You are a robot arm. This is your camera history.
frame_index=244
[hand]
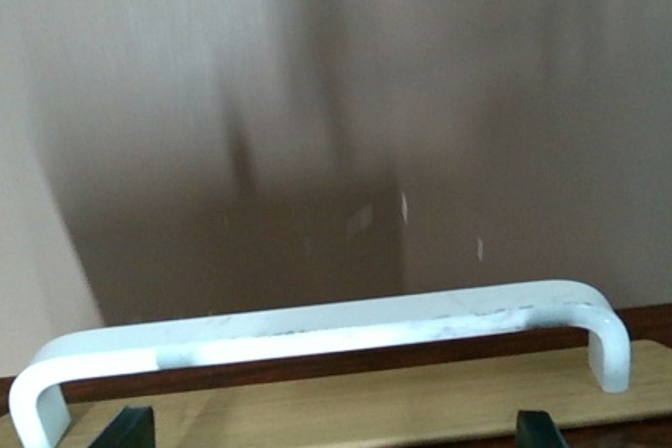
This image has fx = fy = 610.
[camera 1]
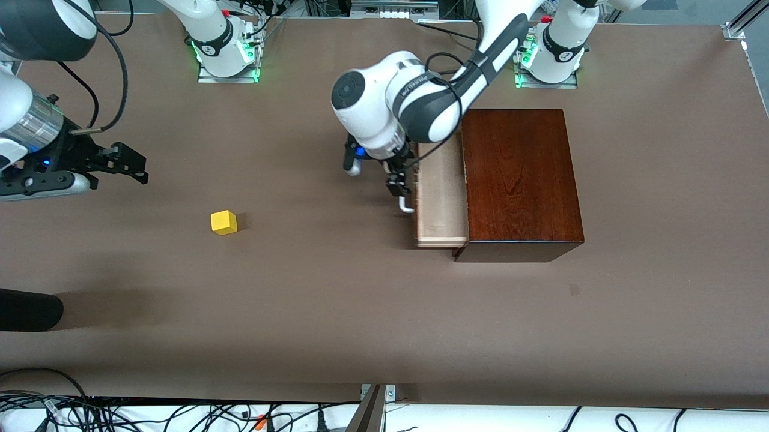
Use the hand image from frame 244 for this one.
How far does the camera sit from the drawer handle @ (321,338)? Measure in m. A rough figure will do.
0.17 meters
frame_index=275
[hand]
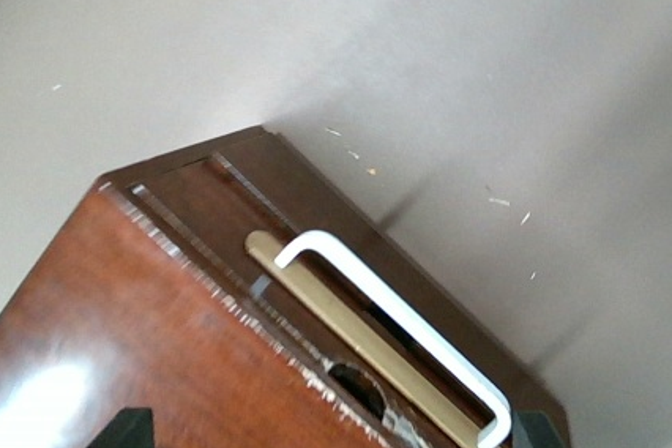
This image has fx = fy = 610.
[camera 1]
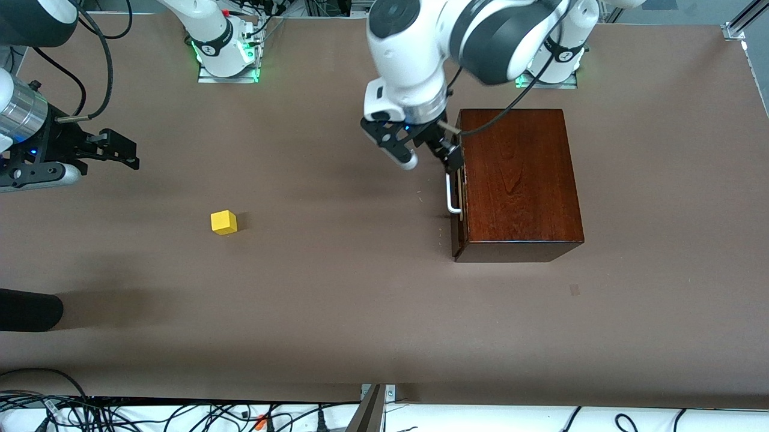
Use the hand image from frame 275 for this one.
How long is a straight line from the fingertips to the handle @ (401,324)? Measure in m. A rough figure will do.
0.18 meters
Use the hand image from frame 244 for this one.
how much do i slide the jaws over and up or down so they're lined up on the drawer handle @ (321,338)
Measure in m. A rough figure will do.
0.00 meters left; 0.02 meters up
